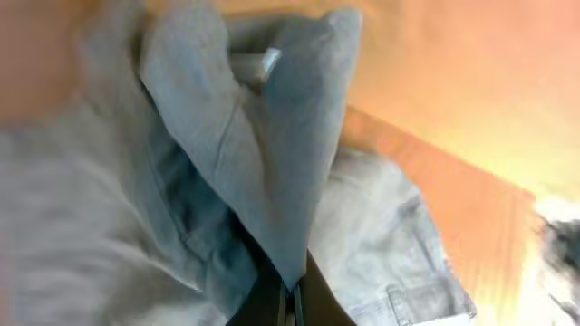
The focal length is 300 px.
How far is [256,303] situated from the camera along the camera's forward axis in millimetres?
60

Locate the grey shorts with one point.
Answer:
[264,136]

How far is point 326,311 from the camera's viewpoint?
5.7 cm
